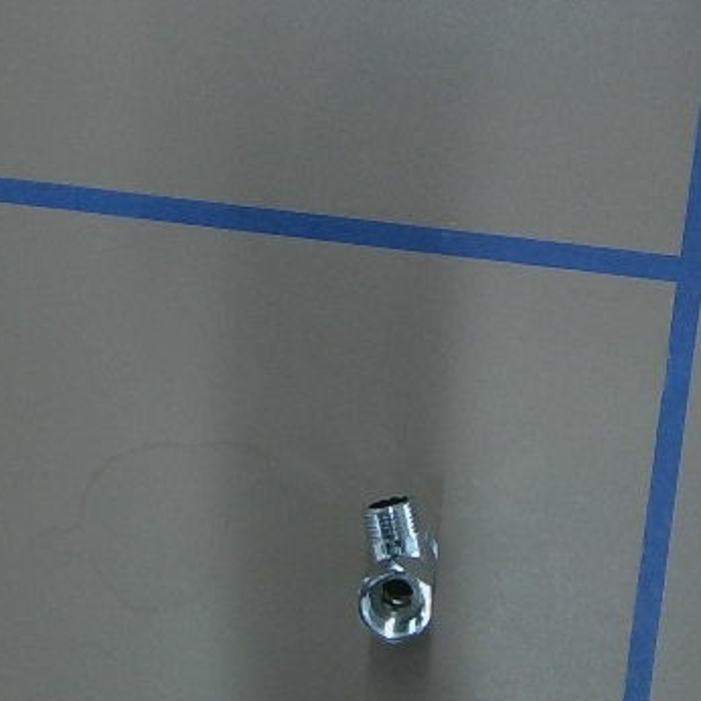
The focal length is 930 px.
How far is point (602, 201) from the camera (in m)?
0.360
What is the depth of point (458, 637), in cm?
36.9
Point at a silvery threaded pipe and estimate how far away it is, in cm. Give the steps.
Position in the image: (394, 590)
Endpoints: (393, 641), (403, 498)
Span in pixels = sqrt((403 - 393)^2 + (641 - 498)^2) = 143 px
Real span ≈ 4.8 cm
Depth = focal length * real span / span in pixels = 930 * 4.8 / 143 = 31.2 cm
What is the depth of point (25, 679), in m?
0.383
